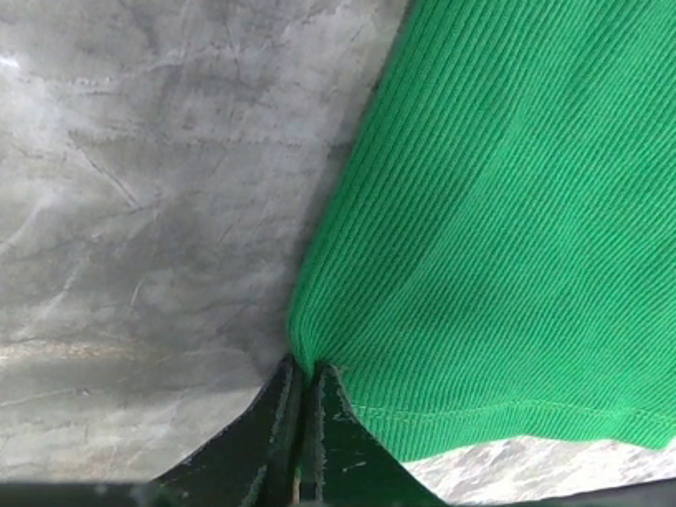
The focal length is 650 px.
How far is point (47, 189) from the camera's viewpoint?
99 mm

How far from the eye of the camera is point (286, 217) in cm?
11.9

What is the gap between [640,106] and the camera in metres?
0.133

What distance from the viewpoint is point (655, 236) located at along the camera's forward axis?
15.8 cm

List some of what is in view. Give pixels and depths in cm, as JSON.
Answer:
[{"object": "green cloth", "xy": [604, 195], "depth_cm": 14.6}]

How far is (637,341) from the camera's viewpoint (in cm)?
18.3

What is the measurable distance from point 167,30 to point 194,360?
0.071m

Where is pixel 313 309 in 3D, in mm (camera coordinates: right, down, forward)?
(-5, 12, 135)

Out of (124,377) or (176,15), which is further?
(124,377)

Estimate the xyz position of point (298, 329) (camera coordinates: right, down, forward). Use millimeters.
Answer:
(-8, 16, 137)

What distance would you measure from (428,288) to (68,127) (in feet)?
0.265

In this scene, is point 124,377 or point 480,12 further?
point 124,377

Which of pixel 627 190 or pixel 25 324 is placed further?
pixel 627 190

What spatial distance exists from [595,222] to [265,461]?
0.101m

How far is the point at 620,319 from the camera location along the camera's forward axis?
0.572ft

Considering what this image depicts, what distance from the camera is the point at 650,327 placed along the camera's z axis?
0.181 metres

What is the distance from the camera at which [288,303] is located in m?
0.134
